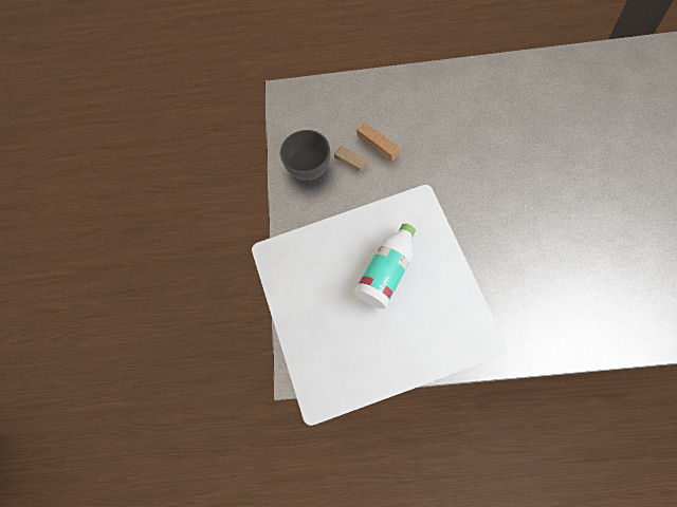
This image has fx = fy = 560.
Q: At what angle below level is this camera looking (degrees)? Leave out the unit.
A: 67
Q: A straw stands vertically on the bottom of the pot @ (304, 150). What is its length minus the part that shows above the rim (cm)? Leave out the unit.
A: 4.8
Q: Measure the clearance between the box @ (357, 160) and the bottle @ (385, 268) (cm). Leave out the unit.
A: 16.4
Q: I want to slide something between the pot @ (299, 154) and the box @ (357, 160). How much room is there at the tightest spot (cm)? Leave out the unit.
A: 1.0
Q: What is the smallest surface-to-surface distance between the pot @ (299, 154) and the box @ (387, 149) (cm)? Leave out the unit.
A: 7.2
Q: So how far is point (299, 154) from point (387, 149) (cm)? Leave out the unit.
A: 19.0
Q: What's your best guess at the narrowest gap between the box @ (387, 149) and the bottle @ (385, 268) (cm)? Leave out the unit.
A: 16.4
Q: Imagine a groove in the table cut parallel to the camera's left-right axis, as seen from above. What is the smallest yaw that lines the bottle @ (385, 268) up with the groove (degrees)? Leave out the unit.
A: 61
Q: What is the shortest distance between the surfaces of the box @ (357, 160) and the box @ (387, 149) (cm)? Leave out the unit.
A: 3.7
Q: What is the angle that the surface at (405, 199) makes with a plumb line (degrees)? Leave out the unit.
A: 90
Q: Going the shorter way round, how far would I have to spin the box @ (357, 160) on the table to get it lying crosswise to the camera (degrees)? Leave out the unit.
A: 35
